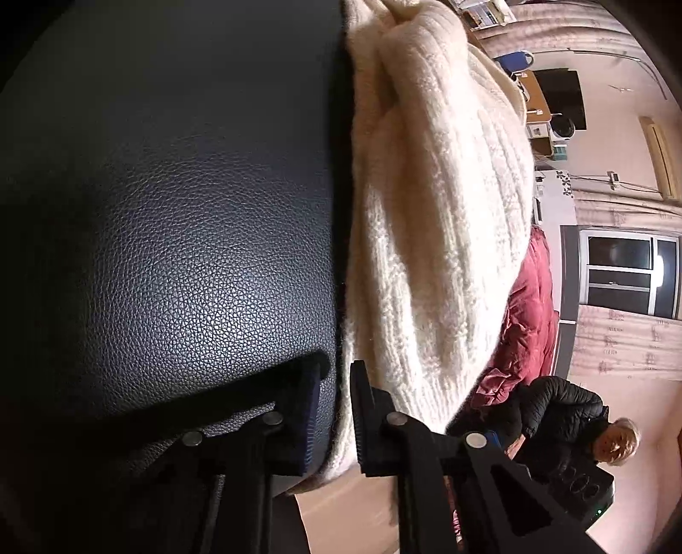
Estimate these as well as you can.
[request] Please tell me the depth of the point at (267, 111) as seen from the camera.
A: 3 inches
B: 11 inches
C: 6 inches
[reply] A
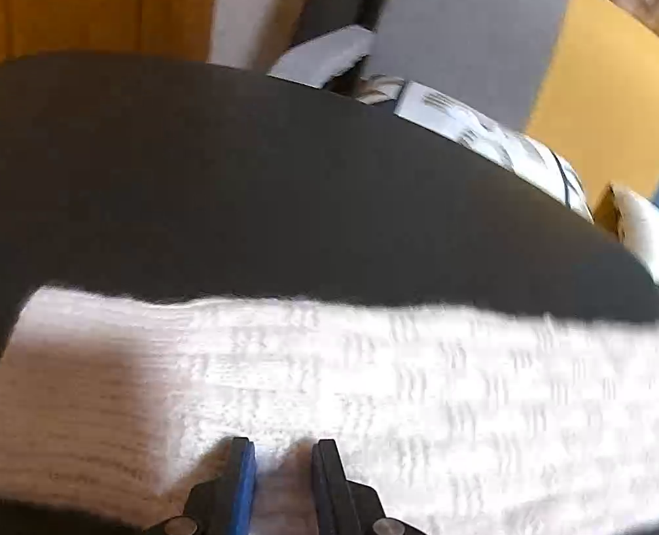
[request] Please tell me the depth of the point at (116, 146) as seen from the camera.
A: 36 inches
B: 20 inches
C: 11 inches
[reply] C
